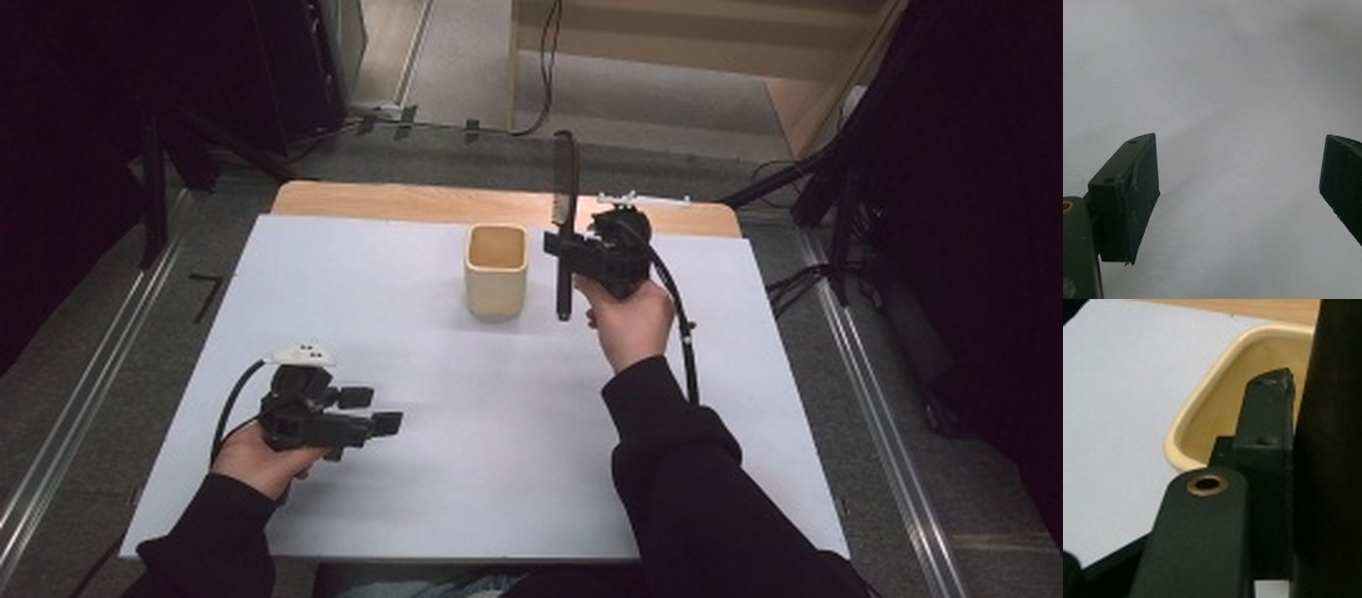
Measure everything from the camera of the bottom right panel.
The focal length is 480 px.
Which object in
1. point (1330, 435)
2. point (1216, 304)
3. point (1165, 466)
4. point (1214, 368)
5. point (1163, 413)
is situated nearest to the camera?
point (1330, 435)

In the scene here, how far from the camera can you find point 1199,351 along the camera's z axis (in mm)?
421

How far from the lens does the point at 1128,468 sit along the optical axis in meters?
0.37

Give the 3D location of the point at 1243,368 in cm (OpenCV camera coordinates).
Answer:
(1.5, -3.8, 23.2)

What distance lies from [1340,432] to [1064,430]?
38.2 centimetres

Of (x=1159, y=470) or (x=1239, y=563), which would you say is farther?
(x=1159, y=470)

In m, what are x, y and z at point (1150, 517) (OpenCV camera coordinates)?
(-0.039, 0.046, 0.338)

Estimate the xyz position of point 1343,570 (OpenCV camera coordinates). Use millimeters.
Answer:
(23, 22, 84)

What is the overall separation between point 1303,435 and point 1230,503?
21 millimetres

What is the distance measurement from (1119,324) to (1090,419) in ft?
0.39

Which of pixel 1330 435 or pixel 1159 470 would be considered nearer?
pixel 1330 435

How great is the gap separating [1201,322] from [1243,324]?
0.05m

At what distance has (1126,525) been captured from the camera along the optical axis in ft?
1.13

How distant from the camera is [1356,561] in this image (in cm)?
8.4

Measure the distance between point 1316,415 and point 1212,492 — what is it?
2.3cm

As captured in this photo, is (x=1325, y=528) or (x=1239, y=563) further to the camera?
(x=1325, y=528)

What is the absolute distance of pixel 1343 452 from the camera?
7.9cm

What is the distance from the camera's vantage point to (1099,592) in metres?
0.07

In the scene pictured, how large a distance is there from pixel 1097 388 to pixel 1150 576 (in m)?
0.40

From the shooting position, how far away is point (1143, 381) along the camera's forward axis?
425 mm

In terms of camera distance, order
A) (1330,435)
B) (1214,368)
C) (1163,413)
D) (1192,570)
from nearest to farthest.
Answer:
(1192,570) → (1330,435) → (1214,368) → (1163,413)

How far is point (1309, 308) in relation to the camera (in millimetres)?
416

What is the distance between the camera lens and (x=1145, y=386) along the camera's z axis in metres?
0.42
